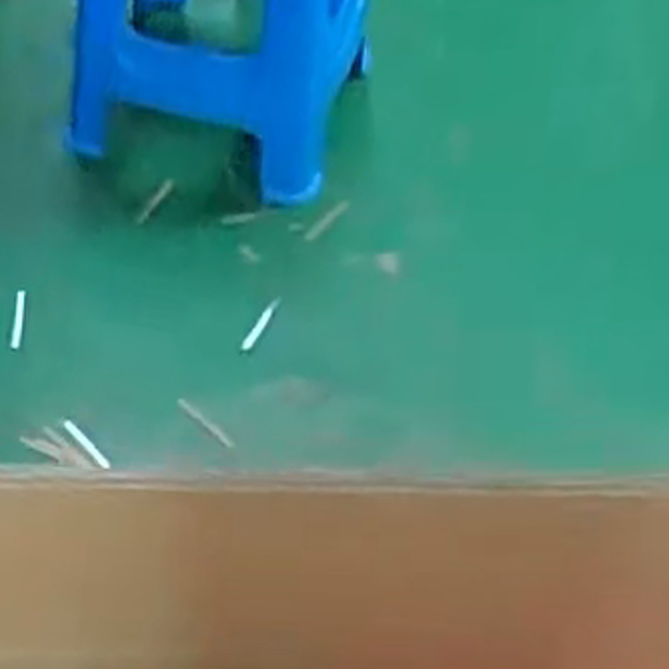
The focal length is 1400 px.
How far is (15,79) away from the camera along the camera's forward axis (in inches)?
77.57

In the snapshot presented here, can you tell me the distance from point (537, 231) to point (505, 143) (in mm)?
155

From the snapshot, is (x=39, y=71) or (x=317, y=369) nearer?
(x=317, y=369)

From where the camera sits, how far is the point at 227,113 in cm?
179.2

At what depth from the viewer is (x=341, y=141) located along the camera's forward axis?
1.910m

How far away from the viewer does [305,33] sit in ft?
5.788

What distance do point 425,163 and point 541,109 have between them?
23.0cm

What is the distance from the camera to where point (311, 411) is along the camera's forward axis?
69.31 inches

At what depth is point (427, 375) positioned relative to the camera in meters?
1.802

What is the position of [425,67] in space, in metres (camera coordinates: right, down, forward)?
(0.122, -0.369, 2.036)

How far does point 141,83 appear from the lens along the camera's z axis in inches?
69.13

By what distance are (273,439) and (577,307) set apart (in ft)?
1.416

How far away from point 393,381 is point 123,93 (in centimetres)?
49.2

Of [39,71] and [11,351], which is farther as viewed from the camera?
[39,71]

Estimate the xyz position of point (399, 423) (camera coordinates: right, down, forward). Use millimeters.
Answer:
(81, 114, 1790)

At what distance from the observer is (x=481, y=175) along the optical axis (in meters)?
1.921

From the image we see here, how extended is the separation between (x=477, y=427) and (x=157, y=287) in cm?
44.5

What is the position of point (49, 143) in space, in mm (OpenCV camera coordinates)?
(-374, -250, 1834)

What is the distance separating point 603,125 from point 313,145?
46.9cm

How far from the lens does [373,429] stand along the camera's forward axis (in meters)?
1.781
